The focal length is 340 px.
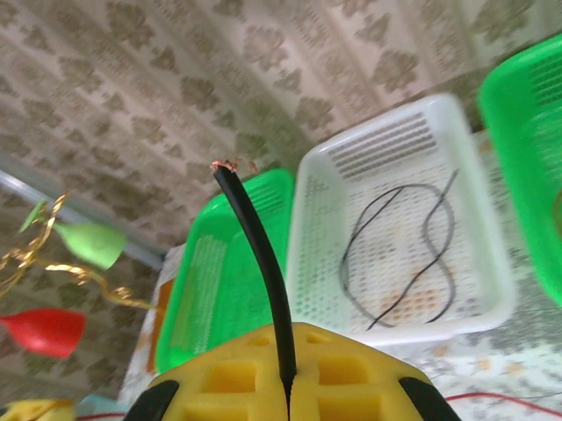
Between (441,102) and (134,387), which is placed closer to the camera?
(441,102)

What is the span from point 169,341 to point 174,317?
41 mm

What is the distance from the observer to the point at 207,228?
29.48 inches

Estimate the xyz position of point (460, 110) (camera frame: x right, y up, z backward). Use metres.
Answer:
(0.237, 0.133, -0.456)

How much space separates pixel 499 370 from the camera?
365 mm

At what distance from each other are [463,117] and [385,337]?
302mm

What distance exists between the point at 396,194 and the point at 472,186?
178mm

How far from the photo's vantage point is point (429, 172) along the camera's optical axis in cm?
55.4

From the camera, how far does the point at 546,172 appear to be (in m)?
0.440

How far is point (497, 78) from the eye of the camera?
46.1 cm

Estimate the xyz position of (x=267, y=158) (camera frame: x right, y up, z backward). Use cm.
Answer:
(-3.1, 10.1, -66.9)

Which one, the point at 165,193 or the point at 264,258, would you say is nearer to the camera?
the point at 264,258

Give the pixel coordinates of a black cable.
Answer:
(259,254)

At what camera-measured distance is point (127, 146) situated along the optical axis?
680 millimetres

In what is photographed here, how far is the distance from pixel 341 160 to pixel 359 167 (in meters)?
0.035

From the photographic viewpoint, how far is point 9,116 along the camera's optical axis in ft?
2.113

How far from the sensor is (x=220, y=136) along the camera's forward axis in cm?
63.6

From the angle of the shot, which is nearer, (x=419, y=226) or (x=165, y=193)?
(x=419, y=226)
